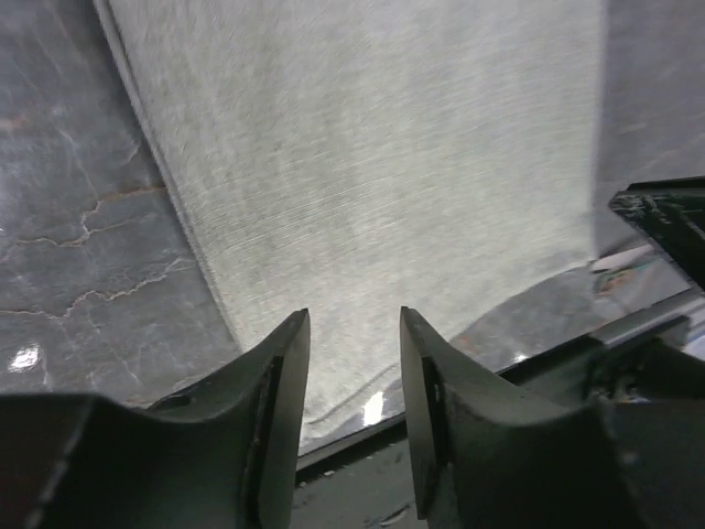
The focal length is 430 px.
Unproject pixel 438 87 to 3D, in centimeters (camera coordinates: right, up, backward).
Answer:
(4.1, 9.0, -21.7)

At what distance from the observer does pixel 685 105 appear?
0.356 metres

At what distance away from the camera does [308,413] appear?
241 millimetres

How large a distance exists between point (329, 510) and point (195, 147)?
0.234 m

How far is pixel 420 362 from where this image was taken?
0.342ft

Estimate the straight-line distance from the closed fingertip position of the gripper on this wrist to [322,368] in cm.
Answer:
9.5

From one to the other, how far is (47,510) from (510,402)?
0.066 metres

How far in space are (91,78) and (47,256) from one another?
6.3 centimetres

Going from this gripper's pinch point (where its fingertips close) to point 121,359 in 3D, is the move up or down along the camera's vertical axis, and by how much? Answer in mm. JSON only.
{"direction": "down", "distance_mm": 20}

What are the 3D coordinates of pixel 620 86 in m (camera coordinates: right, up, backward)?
(0.184, 0.126, -0.300)

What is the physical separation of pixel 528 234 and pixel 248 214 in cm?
19.8

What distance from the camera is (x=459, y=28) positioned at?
0.696 ft

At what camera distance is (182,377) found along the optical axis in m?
0.193

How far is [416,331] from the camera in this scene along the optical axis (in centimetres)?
12.4

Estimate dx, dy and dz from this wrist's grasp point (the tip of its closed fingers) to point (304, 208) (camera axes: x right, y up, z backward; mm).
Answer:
(-23, 45, -49)

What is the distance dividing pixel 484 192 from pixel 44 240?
0.716ft

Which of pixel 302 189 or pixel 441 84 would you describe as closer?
pixel 302 189

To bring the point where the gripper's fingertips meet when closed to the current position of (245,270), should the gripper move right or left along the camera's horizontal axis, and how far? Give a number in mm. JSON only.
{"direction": "left", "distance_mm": 49}

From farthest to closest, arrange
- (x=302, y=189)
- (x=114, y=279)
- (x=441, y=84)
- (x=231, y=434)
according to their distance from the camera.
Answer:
1. (x=441, y=84)
2. (x=302, y=189)
3. (x=114, y=279)
4. (x=231, y=434)

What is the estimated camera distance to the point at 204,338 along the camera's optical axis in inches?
7.60

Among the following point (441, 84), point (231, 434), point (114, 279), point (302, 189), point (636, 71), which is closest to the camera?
point (231, 434)

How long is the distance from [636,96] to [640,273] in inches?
7.00

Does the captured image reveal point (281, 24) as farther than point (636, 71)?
No

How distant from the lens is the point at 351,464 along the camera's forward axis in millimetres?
274

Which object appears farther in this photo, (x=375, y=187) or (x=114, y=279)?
(x=375, y=187)

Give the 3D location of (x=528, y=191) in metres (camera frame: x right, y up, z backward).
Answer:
(0.111, 0.049, -0.281)

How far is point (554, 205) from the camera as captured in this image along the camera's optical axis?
302mm
